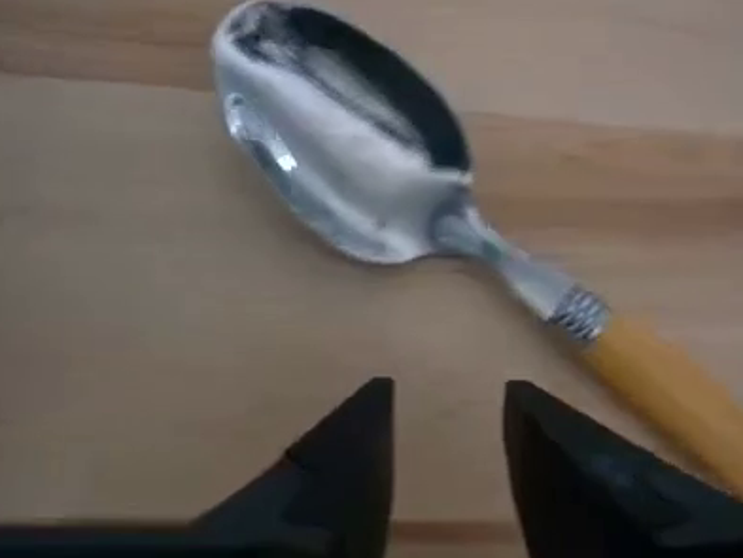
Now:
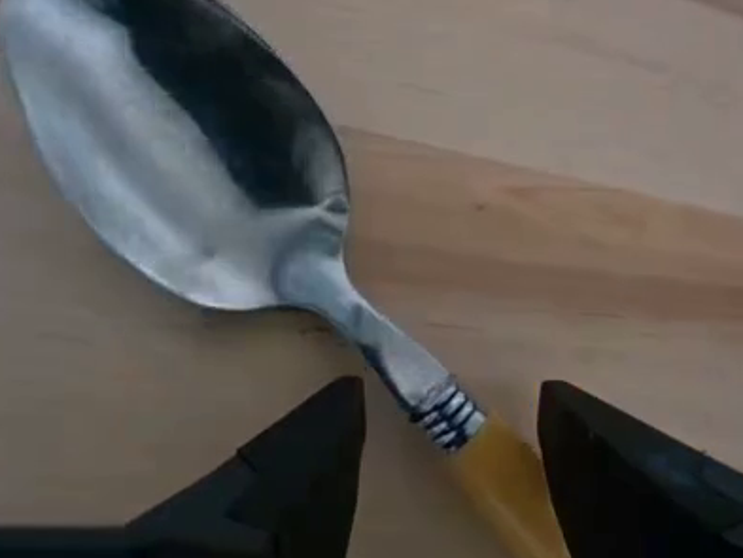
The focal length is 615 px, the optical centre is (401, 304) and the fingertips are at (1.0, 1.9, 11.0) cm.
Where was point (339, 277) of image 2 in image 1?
[475, 224]
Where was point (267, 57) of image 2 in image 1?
[408, 72]
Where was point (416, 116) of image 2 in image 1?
[511, 94]
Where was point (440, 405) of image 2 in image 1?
[572, 308]
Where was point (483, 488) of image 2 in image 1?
[613, 366]
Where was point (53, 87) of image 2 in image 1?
[259, 113]
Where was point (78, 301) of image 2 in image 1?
[273, 266]
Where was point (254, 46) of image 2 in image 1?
[399, 66]
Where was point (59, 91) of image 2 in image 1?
[263, 116]
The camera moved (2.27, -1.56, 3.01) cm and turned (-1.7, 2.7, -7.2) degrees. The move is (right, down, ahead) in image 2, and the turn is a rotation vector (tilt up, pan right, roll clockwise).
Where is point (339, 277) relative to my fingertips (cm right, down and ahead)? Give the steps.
Match in image 1: (475, 224)
Lens distortion: small
Corrected for the turn = (475, 224) rotated by (1.7, -2.7, 7.2) degrees = (457, 214)
Shift in x = 457 − 339 = 118 px
Pixels from centre = 457 − 401 = 56 px
Depth = (focal length × move right − pixels from centre × move ahead) / shift = (615 × 2.27 − 56 × 3.01) / 118 = (1396.05 − 168.56) / 118 = 1227.49 / 118 = 10.4 cm
Right of the camera = (x − centre x) × depth / focal length = (339 − 401) × 10.4 / 615 = -1.0 cm
Down from the camera = (y − centre y) × depth / focal length = (277 − 304) × 10.4 / 615 = -0.5 cm
Offset = (right, down, depth) − fingertips = (-1.0, -0.5, 10.4) − (1.0, 1.9, 11.0) = (-2.0, -2.4, -0.6) cm
Between the fingers? no
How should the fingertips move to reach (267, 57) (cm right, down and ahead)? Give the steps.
Match in image 1: (408, 72)
Lens distortion: small
Corrected for the turn = (408, 72) rotated by (1.7, -2.7, 7.2) degrees = (410, 52)
Shift in x = 410 − 267 = 143 px
Pixels from centre = 410 − 401 = 9 px
Depth = (focal length × move right − pixels from centre × move ahead) / shift = (615 × 2.27 − 9 × 3.01) / 143 = (1396.05 − 27.09) / 143 = 1368.96 / 143 = 9.6 cm
Right of the camera = (x − centre x) × depth / focal length = (267 − 401) × 9.6 / 615 = -2.1 cm
Down from the camera = (y − centre y) × depth / focal length = (57 − 304) × 9.6 / 615 = -3.9 cm
Offset = (right, down, depth) − fingertips = (-2.1, -3.9, 9.6) − (1.0, 1.9, 11.0) = (-3.1, -5.8, -1.4) cm
Between the fingers? no
